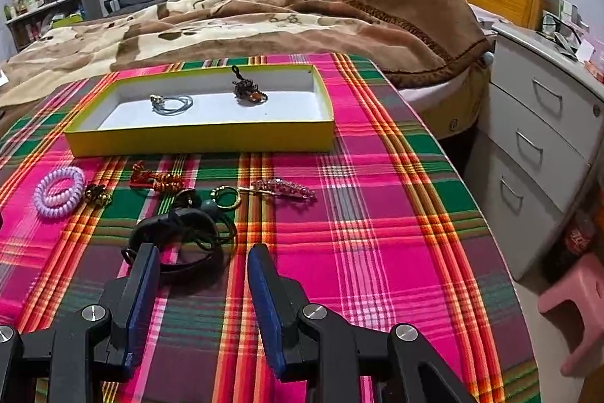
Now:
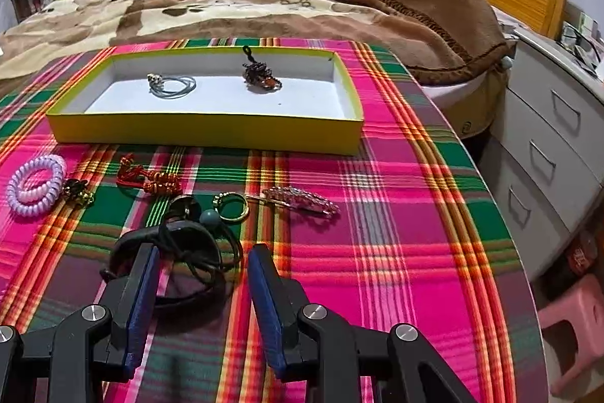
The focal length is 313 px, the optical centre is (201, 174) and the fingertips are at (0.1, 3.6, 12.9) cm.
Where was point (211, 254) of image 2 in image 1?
[211, 231]
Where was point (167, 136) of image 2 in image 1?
[170, 146]
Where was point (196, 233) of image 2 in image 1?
[198, 216]
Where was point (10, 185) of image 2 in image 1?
[36, 192]
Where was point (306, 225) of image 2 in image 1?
[288, 208]
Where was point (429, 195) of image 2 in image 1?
[397, 179]
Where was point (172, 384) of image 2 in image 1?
[183, 335]
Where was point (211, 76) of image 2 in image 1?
[206, 94]
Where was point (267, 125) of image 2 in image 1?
[254, 130]
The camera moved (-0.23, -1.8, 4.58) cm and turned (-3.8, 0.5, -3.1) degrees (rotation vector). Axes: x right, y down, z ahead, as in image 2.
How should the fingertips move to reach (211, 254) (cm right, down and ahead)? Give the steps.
In image 1: (211, 231)
Lens distortion: small
Corrected for the turn = (211, 231) rotated by (3.8, -0.5, 3.1) degrees = (206, 210)
Shift in y = 210 - 254 = -44 px
Pixels from centre = 210 - 174 = 36 px
Depth = (focal length * move down - pixels from centre * move ahead) / shift = (313 * (-1.8) - 36 * 4.58) / (-44) = (-563.4 - 164.88) / (-44) = -728.28 / (-44) = 16.6 cm
Right of the camera = (x - centre x) * depth / focal length = (211 - 201) * 16.6 / 313 = 0.5 cm
Down from the camera = (y - centre y) * depth / focal length = (254 - 174) * 16.6 / 313 = 4.2 cm
From the fingertips = (right, down, depth) - fingertips = (0.5, 4.2, 16.6) - (0.1, 3.6, 12.9) = (0.4, 0.6, 3.7) cm
Is that point where the fingertips would close? no
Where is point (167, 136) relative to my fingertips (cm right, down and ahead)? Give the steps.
In image 1: (170, 146)
Lens distortion: small
Corrected for the turn = (170, 146) rotated by (3.8, -0.5, 3.1) degrees = (169, 123)
Shift in y = 123 - 136 = -13 px
Pixels from centre = 123 - 174 = -51 px
Depth = (focal length * move down - pixels from centre * move ahead) / shift = (313 * (-1.8) - (-51) * 4.58) / (-13) = (-563.4 - (-233.58)) / (-13) = -329.82 / (-13) = 25.4 cm
Right of the camera = (x - centre x) * depth / focal length = (167 - 201) * 25.4 / 313 = -2.8 cm
Down from the camera = (y - centre y) * depth / focal length = (136 - 174) * 25.4 / 313 = -3.1 cm
From the fingertips = (right, down, depth) - fingertips = (-2.8, -3.1, 25.4) - (0.1, 3.6, 12.9) = (-2.9, -6.7, 12.5) cm
Is that point where the fingertips would close? no
